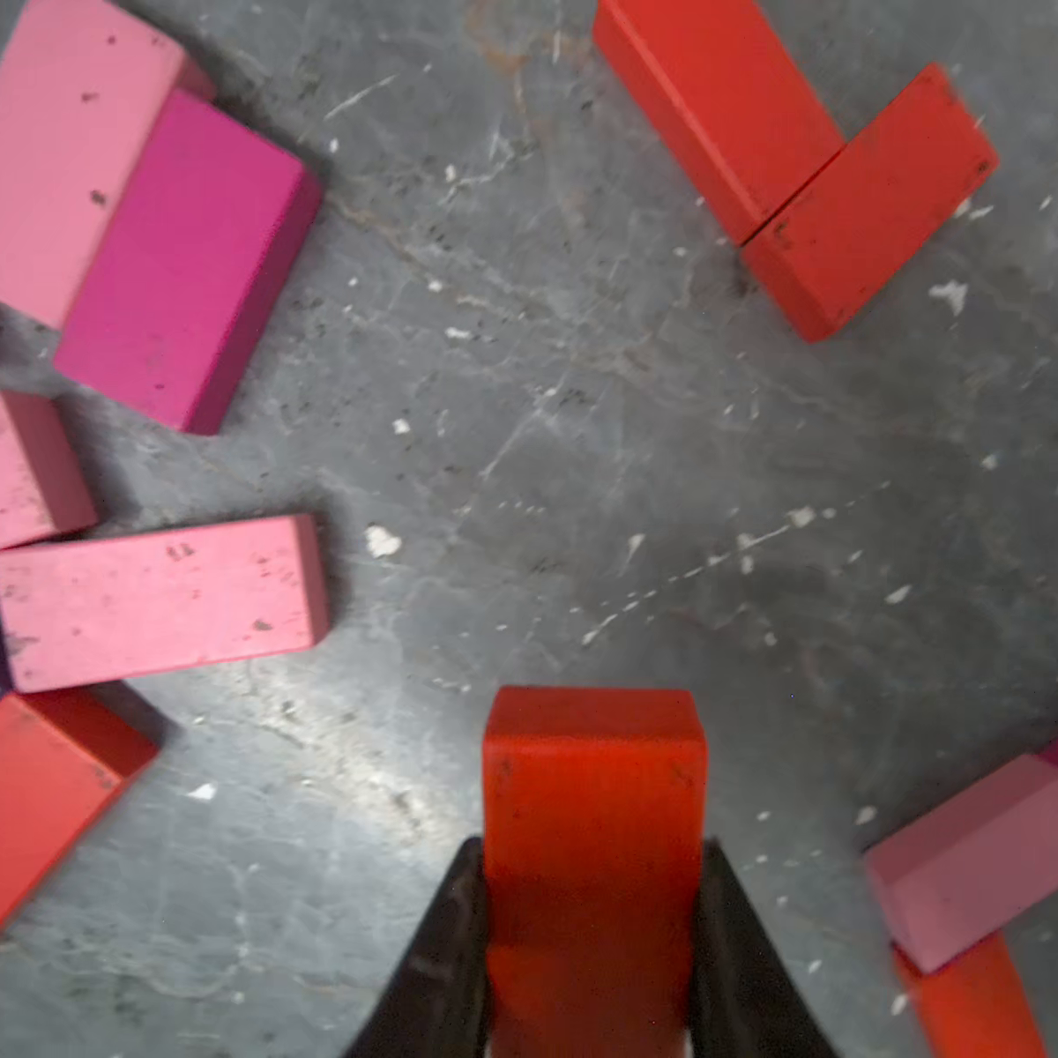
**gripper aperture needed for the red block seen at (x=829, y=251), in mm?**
30

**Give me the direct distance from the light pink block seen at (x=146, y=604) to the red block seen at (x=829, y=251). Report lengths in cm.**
17.2

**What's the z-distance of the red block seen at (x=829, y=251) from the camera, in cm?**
14.6

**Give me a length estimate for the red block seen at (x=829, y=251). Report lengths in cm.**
6.4

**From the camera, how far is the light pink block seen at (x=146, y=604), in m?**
0.124

